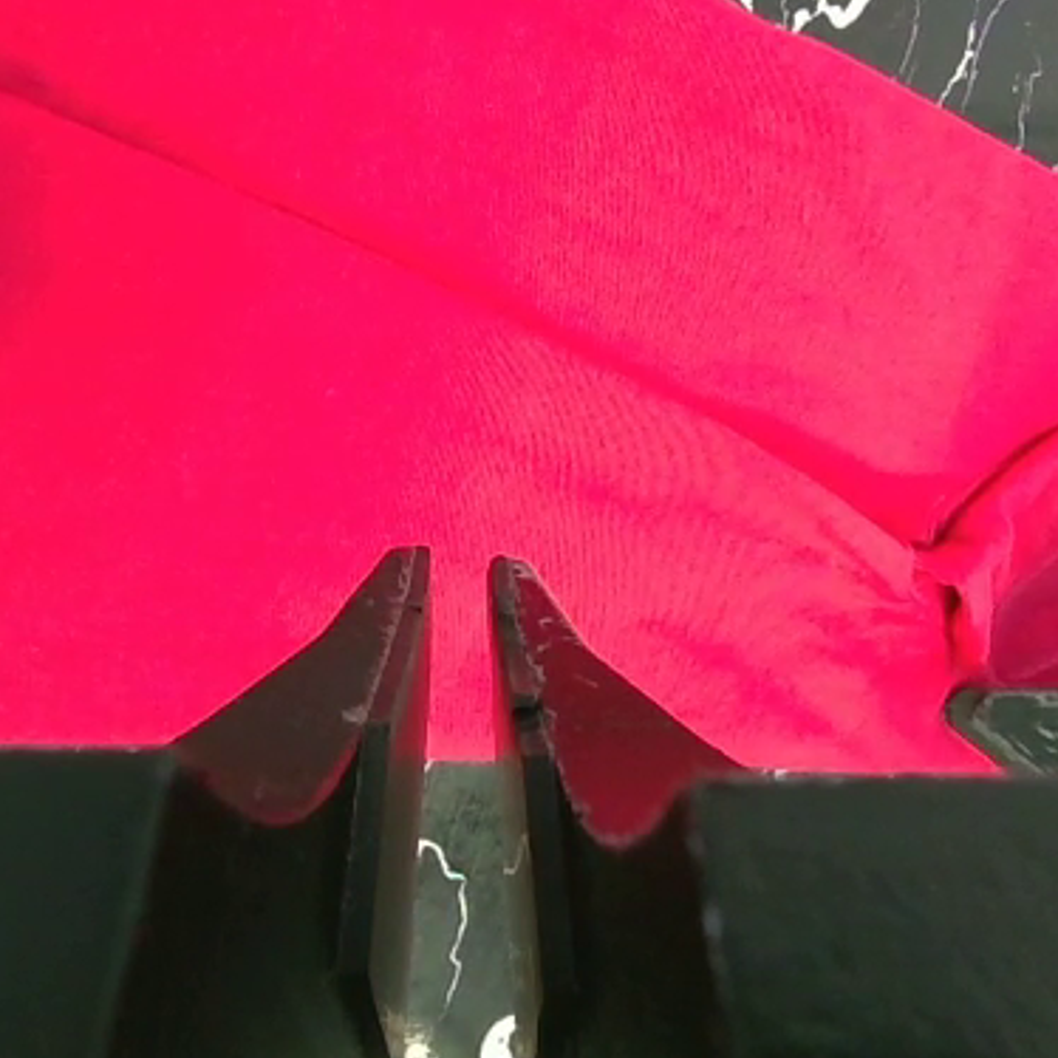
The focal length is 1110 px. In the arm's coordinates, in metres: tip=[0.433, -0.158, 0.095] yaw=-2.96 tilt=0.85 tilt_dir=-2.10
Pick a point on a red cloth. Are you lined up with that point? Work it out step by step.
Red cloth: at (140, 199)
Where the gripper would land if it went straight down: (220, 450)
Offset right in the image ≈ -0.014 m
Offset up in the image ≈ 0.047 m
Image right, in the arm's axes = (cos(yaw), sin(yaw)) = (cos(-2.96), sin(-2.96)) = (-0.984, -0.181)
Image up, in the arm's axes = (-sin(yaw), cos(yaw)) = (0.181, -0.984)
Move = offset right · image right + offset up · image up = -0.014 · (-0.984, -0.181) + 0.047 · (0.181, -0.984) = (0.022, -0.044) m
Goal = tip + move = (0.433, -0.158) + (0.022, -0.044) = (0.455, -0.202) m
Length of the move = √(0.022² + (-0.044)²) = 0.049 m
Lined up (within 0.02 m)? 0.049 ≥ 0.02, so no
